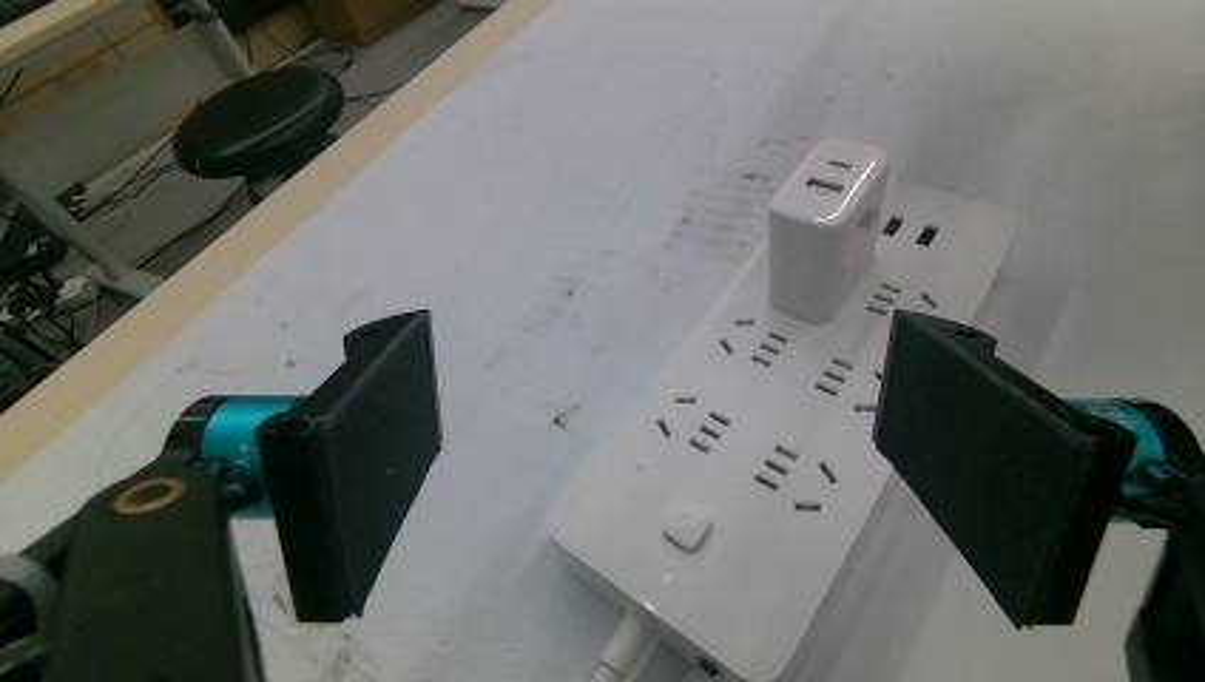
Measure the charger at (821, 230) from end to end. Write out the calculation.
Real span ≈ 6.6 cm
Edge pixels: (801, 321), (841, 143)
Apparent span = √((841 - 801)² + (321 - 143)²) = 182 px
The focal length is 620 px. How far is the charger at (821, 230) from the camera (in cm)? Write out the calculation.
Depth = focal length · real span / apparent span = 620 · 6.6 / 182 = 22.5 cm
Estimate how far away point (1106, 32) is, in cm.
37.1
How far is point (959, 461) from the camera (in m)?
0.087
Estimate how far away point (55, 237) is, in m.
1.586
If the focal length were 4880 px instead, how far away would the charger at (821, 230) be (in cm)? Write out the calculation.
Depth = focal length · real span / apparent span = 4880 · 6.6 / 182 = 177.0 cm
